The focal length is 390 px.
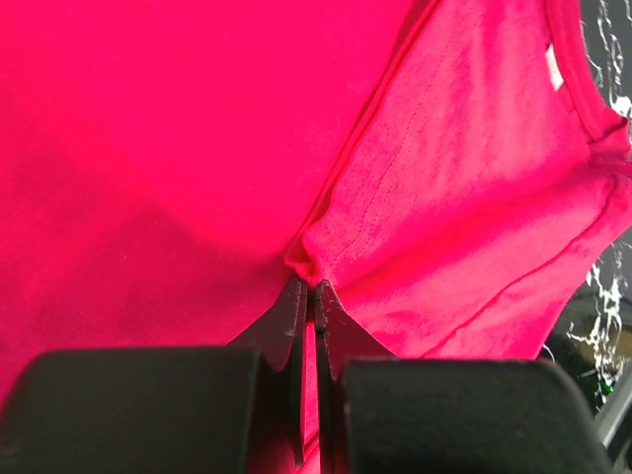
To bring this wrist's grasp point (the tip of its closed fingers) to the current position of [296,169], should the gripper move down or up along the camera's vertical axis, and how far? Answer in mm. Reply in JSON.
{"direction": "up", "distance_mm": 47}

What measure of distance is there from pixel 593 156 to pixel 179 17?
0.273 m

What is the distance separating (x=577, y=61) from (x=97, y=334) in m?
0.287

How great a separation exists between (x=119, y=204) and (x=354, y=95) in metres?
0.100

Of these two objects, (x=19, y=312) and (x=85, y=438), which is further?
(x=19, y=312)

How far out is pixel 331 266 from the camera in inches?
6.32

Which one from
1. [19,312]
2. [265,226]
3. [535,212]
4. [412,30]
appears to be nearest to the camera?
[19,312]

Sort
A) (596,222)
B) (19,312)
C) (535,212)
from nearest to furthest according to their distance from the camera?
(19,312), (535,212), (596,222)

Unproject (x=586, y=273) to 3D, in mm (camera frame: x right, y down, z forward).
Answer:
(185, 22, 263)

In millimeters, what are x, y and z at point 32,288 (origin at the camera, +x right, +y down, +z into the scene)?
(-86, 15, 114)

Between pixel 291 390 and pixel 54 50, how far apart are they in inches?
4.48

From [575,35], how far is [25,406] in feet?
0.960

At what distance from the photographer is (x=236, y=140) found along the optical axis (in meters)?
0.136

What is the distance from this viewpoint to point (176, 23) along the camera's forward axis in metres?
0.121

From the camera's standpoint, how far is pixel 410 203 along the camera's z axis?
179mm

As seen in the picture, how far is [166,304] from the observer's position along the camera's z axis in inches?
5.24

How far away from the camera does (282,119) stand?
144 millimetres

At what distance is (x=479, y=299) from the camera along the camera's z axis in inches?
8.68

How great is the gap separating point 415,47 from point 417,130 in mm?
36

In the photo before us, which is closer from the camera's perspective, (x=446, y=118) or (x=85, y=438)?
(x=85, y=438)

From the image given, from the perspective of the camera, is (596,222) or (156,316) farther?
(596,222)

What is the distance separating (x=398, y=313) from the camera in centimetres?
18.6

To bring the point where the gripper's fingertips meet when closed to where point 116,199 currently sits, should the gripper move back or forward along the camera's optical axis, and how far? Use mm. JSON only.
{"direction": "back", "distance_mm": 27}

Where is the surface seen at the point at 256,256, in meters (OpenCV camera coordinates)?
(-0.023, 0.006, 0.147)

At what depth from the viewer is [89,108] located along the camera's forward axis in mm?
114

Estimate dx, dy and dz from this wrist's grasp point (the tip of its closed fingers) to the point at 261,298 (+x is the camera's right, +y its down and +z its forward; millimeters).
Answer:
(-20, 3, 0)

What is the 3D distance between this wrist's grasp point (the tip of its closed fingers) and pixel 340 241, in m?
0.025
